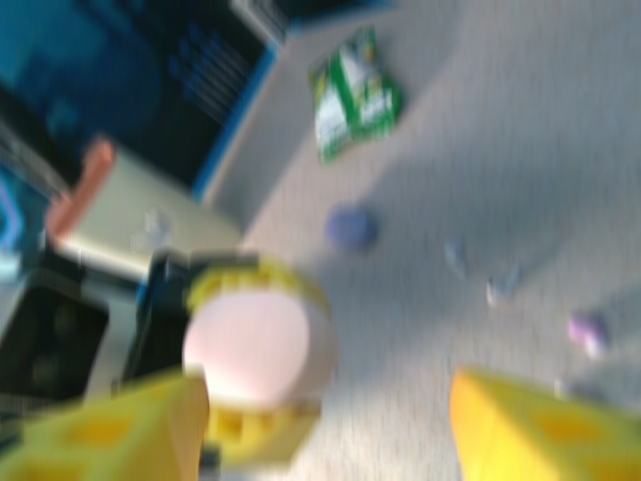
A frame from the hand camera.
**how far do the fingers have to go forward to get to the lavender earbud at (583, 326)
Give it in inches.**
5.5 in

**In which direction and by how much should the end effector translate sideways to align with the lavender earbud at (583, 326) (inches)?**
right: 6.8 in

